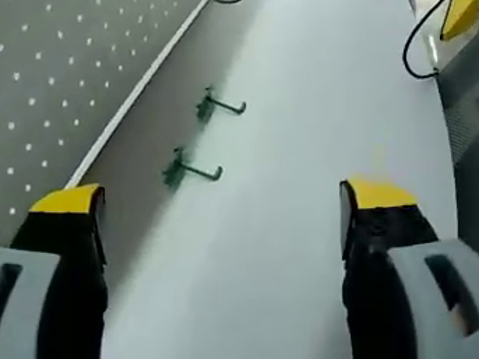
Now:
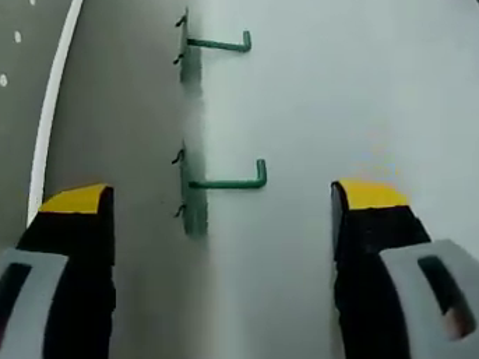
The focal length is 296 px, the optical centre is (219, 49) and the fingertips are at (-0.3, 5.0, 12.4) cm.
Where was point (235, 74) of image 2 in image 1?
[227, 124]
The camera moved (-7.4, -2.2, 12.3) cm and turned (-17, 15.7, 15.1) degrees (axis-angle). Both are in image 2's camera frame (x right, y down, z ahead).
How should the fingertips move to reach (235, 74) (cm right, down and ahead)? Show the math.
Same point in image 1: (227, 124)
Lens distortion: small
Corrected for the turn = (227, 124) rotated by (17, -15.7, -15.1) degrees = (154, 42)
Disparity in x = 154 - 235 = -81 px
Pixels from centre = 154 - 219 = -65 px
Depth = (focal length * move right - pixels from centre * move ahead) / disparity = (296 * (-7.4) - (-65) * 12.3) / (-81) = (-2190.4 - (-799.5)) / (-81) = -1390.9 / (-81) = 17.2 cm
Right of the camera = (x - centre x) * depth / focal length = (235 - 219) * 17.2 / 296 = 0.9 cm
Down from the camera = (y - centre y) * depth / focal length = (74 - 49) * 17.2 / 296 = 1.5 cm
From the fingertips = (right, down, depth) - fingertips = (0.9, 1.5, 17.2) - (-0.3, 5.0, 12.4) = (1.2, -3.5, 4.8) cm
Would the fingertips close on that exact spot? no
